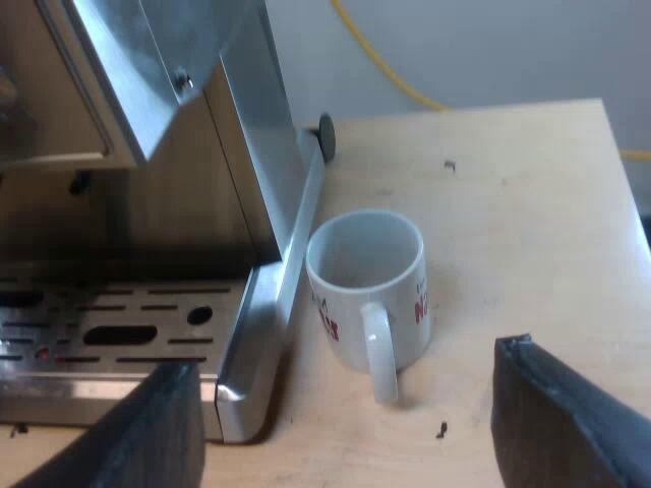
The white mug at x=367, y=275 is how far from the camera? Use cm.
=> 47.3 cm
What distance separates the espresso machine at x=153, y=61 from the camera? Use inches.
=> 12.0 in
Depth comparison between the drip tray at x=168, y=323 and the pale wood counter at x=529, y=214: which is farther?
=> the pale wood counter
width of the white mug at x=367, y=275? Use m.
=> 0.076 m
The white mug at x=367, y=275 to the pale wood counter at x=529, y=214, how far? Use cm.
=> 18.0 cm
